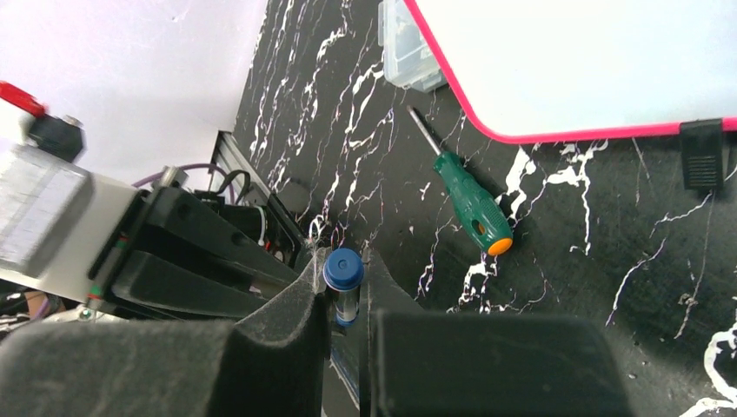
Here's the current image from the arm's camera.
Q: How far does the camera sit from the surface at (652,137)?
A: 19.3 centimetres
Q: Depth check: which is nearer the camera, the surface at (11,233) or the surface at (219,33)?
A: The surface at (11,233)
Q: which is nearer, the surface at (315,170) or the surface at (650,274)
A: The surface at (650,274)
Q: Please tell me the depth of the surface at (675,135) as seen from the camera.
A: 18.6 centimetres
Q: How far does the camera sit from the surface at (264,152)?
A: 58.4 centimetres
